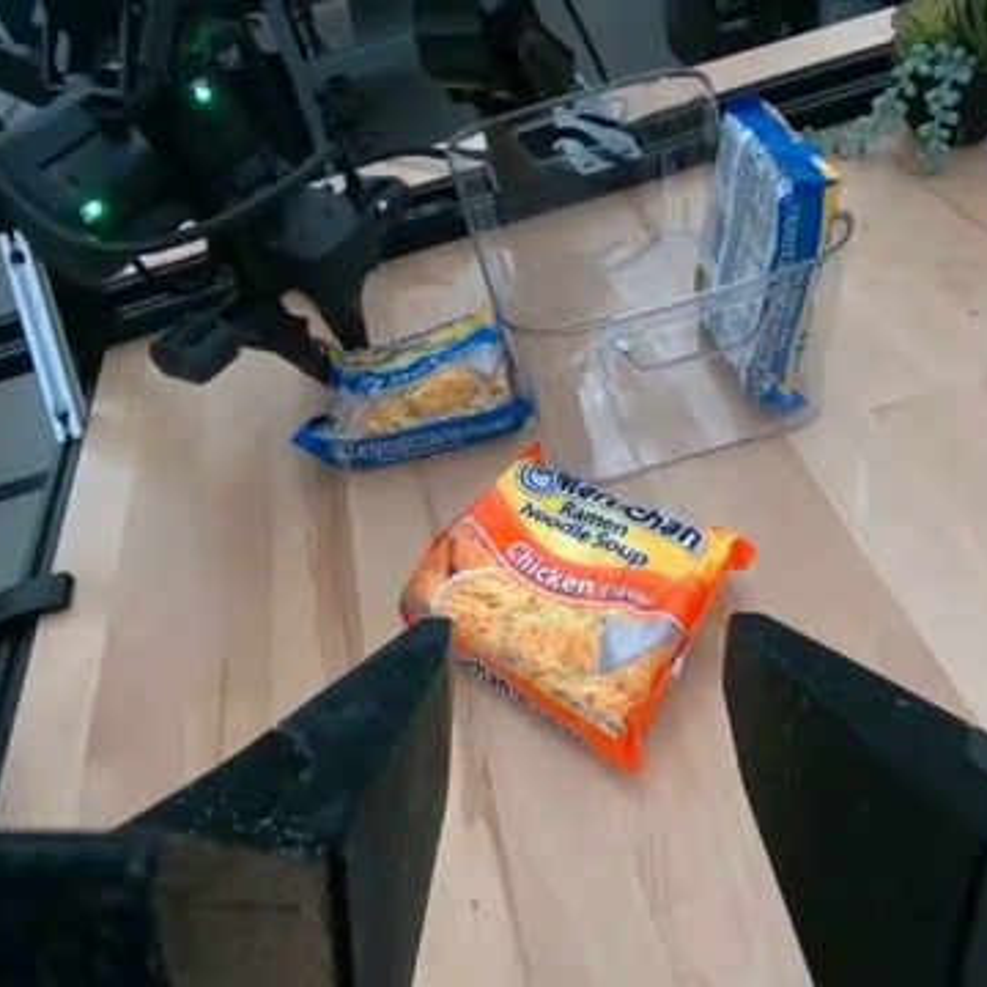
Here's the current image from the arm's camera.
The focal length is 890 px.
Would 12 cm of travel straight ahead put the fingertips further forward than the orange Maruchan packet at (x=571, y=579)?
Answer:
no
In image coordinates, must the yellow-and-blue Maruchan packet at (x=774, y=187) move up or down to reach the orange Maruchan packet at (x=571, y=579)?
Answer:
down
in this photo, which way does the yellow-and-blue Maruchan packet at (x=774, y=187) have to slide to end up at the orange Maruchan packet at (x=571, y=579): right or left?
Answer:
left
